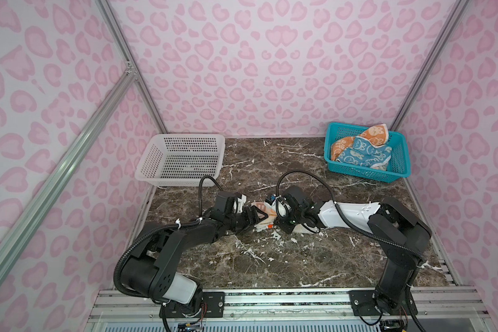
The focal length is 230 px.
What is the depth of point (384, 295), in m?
0.648
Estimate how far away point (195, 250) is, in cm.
86.2
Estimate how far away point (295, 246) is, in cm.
87.0
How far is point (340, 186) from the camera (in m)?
1.036
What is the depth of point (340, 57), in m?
0.951
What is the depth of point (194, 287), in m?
0.643
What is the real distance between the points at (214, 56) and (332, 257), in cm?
89.4
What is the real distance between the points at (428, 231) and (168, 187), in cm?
95.5
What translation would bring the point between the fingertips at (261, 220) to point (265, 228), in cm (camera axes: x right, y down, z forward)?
1.4, 3.5, 1.4
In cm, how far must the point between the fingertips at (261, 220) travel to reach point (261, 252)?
11.4
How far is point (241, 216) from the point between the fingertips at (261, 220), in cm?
11.5
